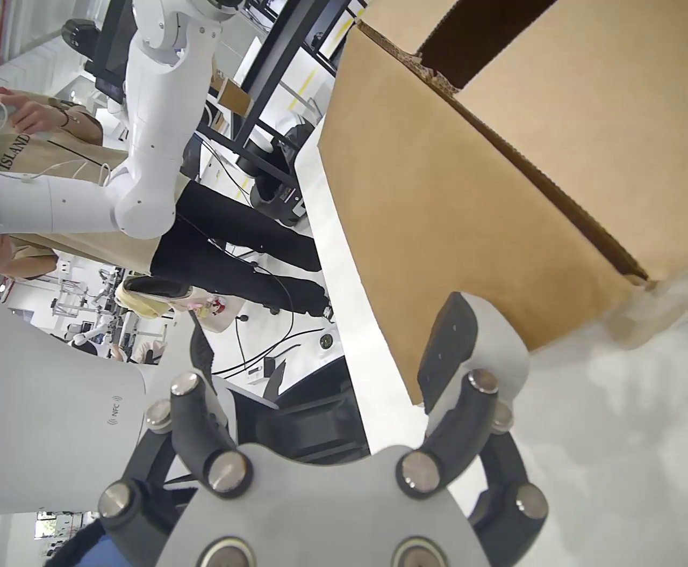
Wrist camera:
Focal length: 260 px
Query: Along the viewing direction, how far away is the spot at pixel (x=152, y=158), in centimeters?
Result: Roughly 39.8 centimeters.
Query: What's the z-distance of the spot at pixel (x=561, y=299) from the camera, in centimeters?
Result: I'd say 8.0 centimeters.
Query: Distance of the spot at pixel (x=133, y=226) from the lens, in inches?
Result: 17.9 inches, roughly.
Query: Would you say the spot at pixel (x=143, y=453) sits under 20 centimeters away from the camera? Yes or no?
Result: yes
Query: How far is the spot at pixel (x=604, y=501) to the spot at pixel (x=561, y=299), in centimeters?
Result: About 18.5 centimeters, straight-line.
